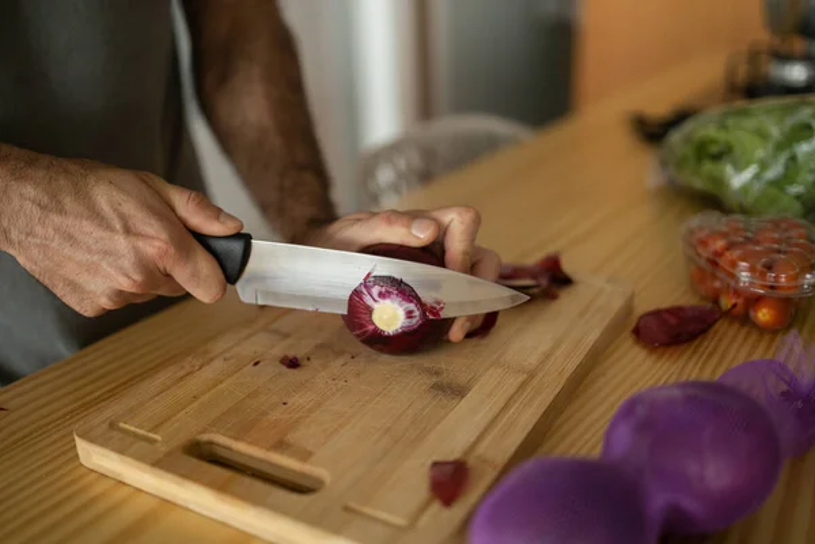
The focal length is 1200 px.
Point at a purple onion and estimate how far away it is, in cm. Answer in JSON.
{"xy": [696, 453], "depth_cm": 61.2}
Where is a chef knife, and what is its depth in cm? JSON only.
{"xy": [341, 276], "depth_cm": 78.3}
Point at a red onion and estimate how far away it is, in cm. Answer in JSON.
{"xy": [395, 308], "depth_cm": 76.8}
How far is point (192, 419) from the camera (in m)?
0.73
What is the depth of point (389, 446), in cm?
69.7
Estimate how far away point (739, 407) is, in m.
0.63
